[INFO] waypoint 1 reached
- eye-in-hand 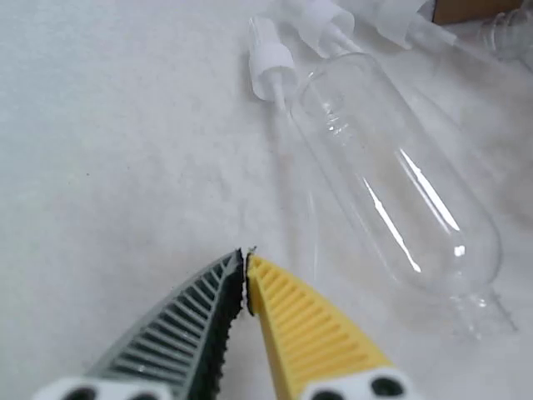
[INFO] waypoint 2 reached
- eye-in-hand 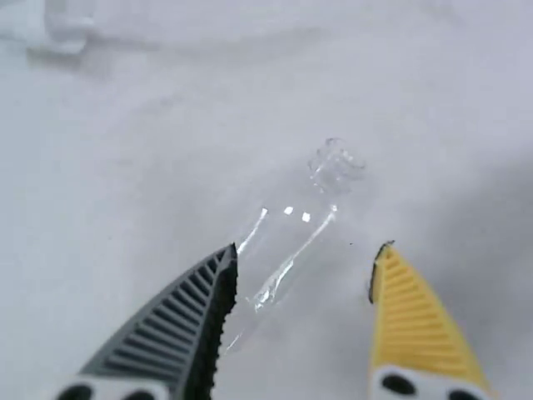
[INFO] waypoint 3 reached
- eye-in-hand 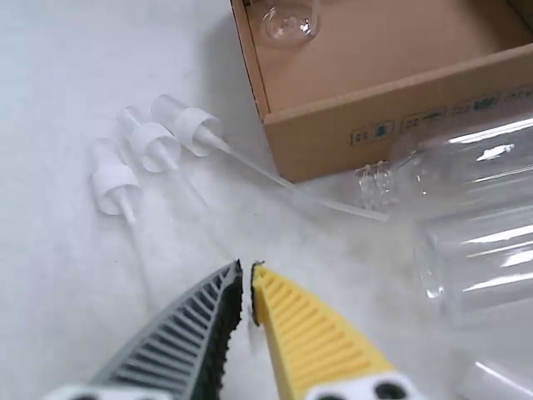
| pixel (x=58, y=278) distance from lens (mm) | 206 |
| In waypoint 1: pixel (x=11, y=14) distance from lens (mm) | 308 |
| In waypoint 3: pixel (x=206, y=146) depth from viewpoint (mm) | 224 |
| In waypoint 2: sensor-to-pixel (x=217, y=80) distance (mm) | 166 |
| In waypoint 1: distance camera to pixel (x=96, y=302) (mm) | 188 |
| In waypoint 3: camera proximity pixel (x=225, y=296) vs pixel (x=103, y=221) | pixel (x=225, y=296) |
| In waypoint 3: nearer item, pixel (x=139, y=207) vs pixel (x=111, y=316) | pixel (x=111, y=316) |
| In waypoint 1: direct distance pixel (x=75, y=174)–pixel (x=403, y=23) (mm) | 194 |
